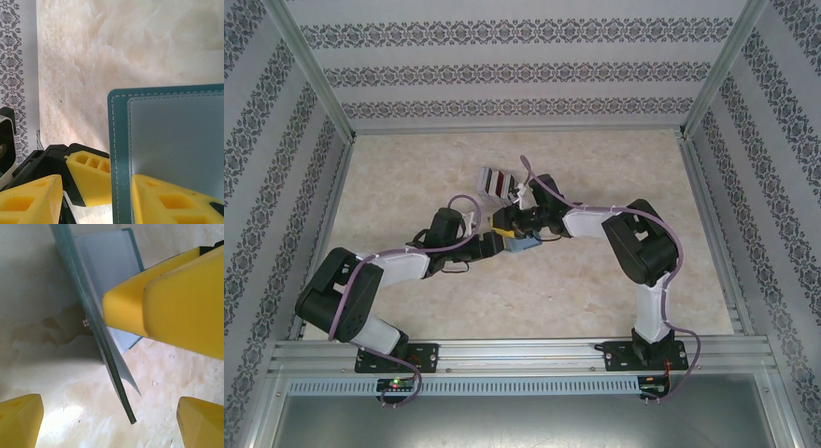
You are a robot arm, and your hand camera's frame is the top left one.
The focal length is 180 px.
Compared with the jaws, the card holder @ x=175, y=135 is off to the right.
